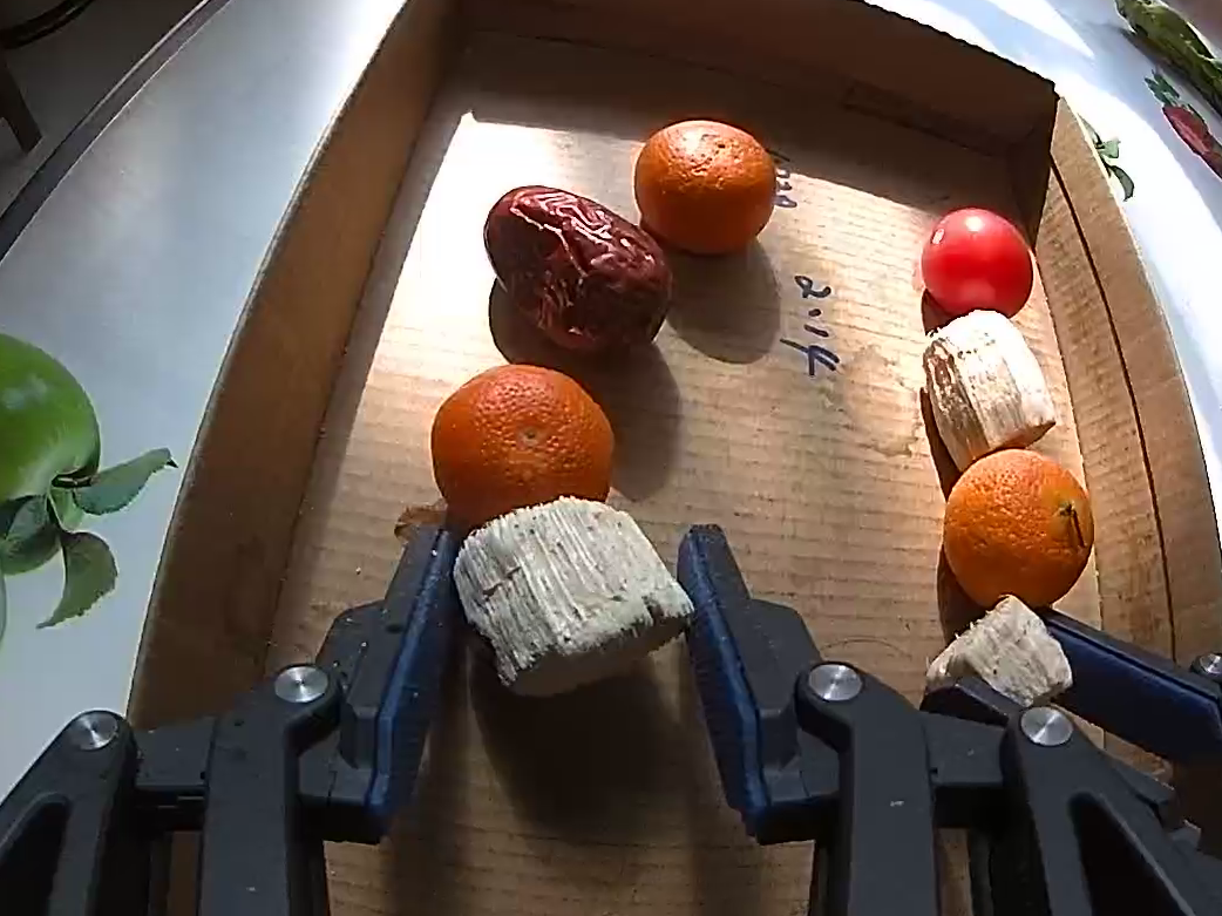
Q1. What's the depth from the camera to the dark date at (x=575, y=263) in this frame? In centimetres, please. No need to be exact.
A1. approximately 14 centimetres

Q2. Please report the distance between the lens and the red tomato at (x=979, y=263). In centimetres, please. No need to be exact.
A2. approximately 15 centimetres

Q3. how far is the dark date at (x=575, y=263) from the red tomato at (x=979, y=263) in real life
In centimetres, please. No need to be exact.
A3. approximately 10 centimetres

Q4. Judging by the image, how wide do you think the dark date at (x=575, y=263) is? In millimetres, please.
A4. approximately 28 millimetres

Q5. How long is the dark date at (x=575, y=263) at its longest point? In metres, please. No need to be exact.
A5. approximately 0.04 metres

